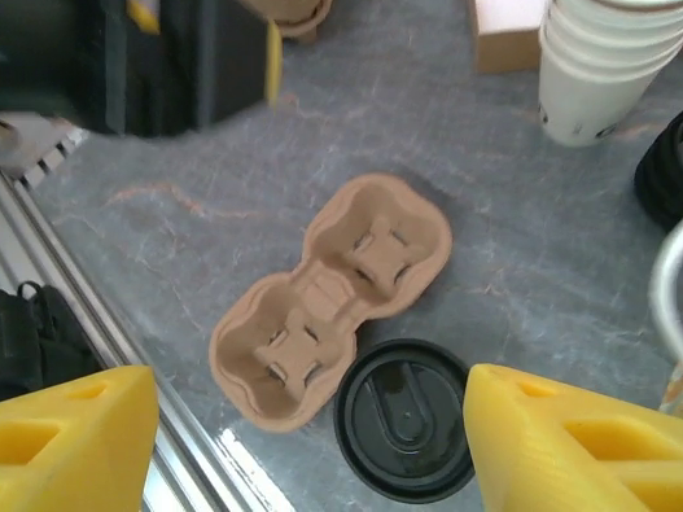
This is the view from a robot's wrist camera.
(1) From the camera's perspective, if the gripper moves sideways to knock the round black lid @ (407, 419) aside, is the gripper side farthest from the round black lid @ (407, 419) its left or right?
Solution: Left
(2) Which way, right or left, should a helper shove the round black lid @ (407, 419), as seen by the camera, so the gap between it and the gripper grows?
Solution: Right
